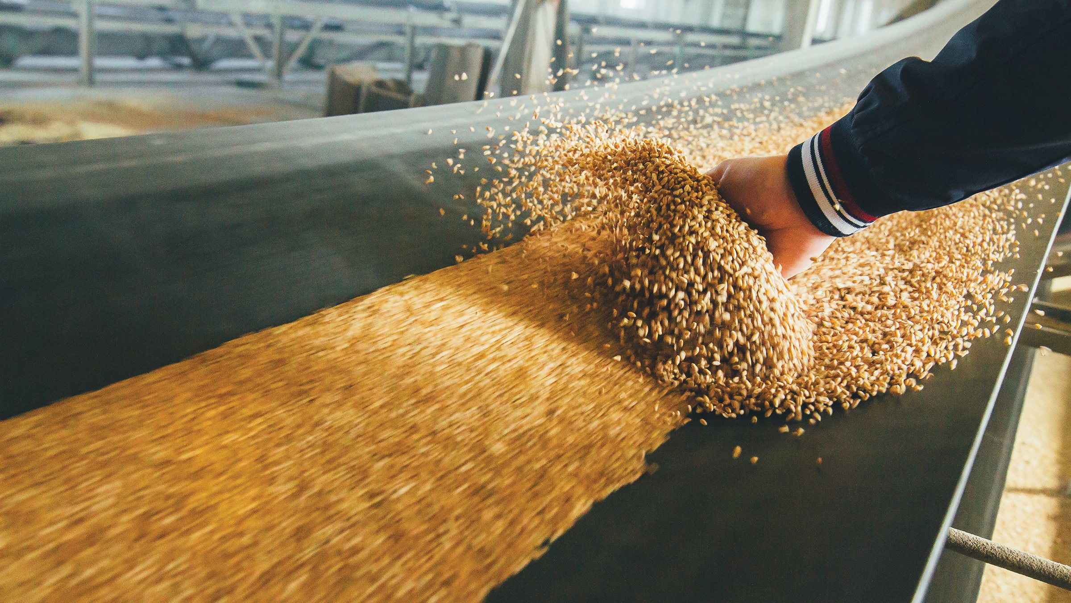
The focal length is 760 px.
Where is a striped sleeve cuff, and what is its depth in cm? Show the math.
Position in the image: (825, 188)
Endpoints: (801, 143), (848, 234)
Apparent span = √((848 - 801)² + (234 - 143)²) = 102 px
Actual span ≈ 8.5 cm
Distance from the camera = focal length × actual span / apparent span = 760 × 8.5 / 102 = 63.3 cm
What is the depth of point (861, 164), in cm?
61.4
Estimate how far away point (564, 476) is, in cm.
51.2
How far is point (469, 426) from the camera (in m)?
0.547
